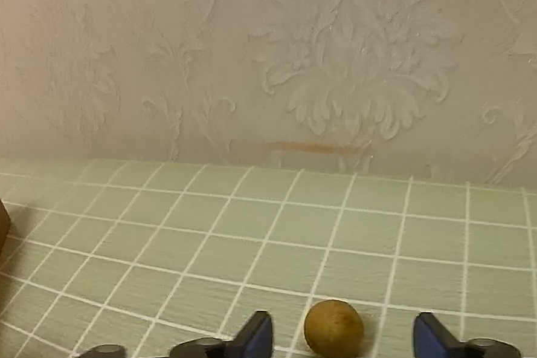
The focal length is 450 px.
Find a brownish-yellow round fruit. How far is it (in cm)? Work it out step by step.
Position in the image: (331, 323)
Opposite edges: (304, 329), (363, 329)
Size in the image = 363 - 304 = 59 px
Physical size ≈ 2.5 cm
Distance from the camera = focal length · physical size / size in the image = 450 · 2.5 / 59 = 19.1 cm
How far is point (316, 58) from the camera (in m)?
0.29
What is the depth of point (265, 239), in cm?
26.0
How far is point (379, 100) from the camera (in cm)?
29.5
